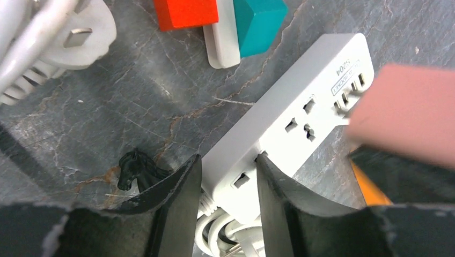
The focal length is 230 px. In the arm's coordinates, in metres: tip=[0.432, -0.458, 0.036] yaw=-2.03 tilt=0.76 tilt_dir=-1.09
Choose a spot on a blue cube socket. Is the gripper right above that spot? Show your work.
Blue cube socket: pixel (259, 13)
Where the gripper would land: (228, 158)
Offset right in the image ≈ 0.018 m
Offset up in the image ≈ 0.085 m
Image right, in the arm's axes = (cos(yaw), sin(yaw)) = (cos(-2.03), sin(-2.03)) = (-0.443, -0.896)
Image up, in the arm's axes = (-sin(yaw), cos(yaw)) = (0.896, -0.443)
Move = offset right * image right + offset up * image up = 0.018 * (-0.443, -0.896) + 0.085 * (0.896, -0.443) = (0.068, -0.054) m
New position = tip + move = (0.432, -0.458) + (0.068, -0.054) = (0.500, -0.512) m
Length of the move = sqrt(0.068^2 + (-0.054)^2) = 0.087 m
Lined up (within 0.02 m)? 0.087 >= 0.02, so no
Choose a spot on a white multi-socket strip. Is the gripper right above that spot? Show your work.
White multi-socket strip: pixel (303, 106)
Where the gripper would land: (228, 158)
Offset right in the image ≈ 0.059 m
Offset up in the image ≈ 0.028 m
Image right, in the arm's axes = (cos(yaw), sin(yaw)) = (cos(-2.03), sin(-2.03)) = (-0.443, -0.896)
Image up, in the arm's axes = (-sin(yaw), cos(yaw)) = (0.896, -0.443)
Move = offset right * image right + offset up * image up = 0.059 * (-0.443, -0.896) + 0.028 * (0.896, -0.443) = (-0.001, -0.065) m
New position = tip + move = (0.432, -0.458) + (-0.001, -0.065) = (0.431, -0.523) m
Length of the move = sqrt((-0.001)^2 + (-0.065)^2) = 0.065 m
Lined up (within 0.02 m)? 0.065 >= 0.02, so no
